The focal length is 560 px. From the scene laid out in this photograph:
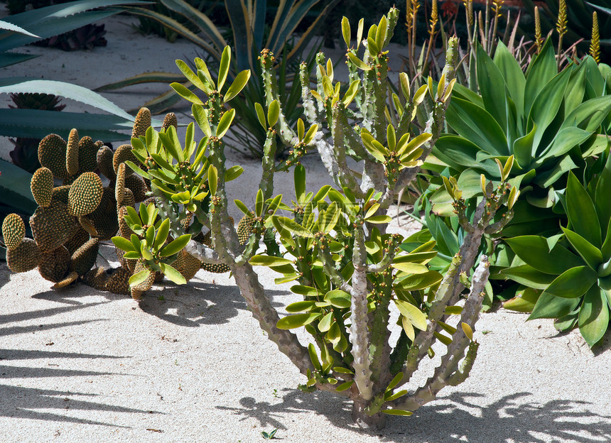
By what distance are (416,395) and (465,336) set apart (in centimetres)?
27

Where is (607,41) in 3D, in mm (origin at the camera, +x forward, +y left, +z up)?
(4906, -2639, 1572)

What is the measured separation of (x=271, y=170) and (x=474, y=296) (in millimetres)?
645

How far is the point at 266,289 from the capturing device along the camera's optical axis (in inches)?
108

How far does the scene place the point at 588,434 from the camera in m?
1.73

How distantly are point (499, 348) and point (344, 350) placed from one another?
0.93m

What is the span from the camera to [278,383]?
6.45 ft

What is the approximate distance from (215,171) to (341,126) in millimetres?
347

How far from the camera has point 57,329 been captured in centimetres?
220

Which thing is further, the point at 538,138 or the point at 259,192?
the point at 538,138

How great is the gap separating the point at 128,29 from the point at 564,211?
579 centimetres

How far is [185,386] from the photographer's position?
6.20 feet

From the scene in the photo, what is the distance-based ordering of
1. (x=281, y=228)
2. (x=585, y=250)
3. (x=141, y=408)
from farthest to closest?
(x=585, y=250) → (x=141, y=408) → (x=281, y=228)

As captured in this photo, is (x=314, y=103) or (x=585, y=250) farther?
(x=585, y=250)

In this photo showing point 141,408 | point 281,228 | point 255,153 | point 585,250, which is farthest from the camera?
point 255,153

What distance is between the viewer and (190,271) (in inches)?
97.6

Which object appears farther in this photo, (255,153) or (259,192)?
(255,153)

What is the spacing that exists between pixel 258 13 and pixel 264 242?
332 centimetres

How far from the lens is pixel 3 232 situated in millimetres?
2312

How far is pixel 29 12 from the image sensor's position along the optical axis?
3357 millimetres

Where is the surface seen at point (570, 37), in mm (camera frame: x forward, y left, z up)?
(5297, -2495, 1731)

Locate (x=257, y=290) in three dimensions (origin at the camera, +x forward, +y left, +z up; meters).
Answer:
(1.66, 0.14, -0.20)

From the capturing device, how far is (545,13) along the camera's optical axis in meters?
5.57
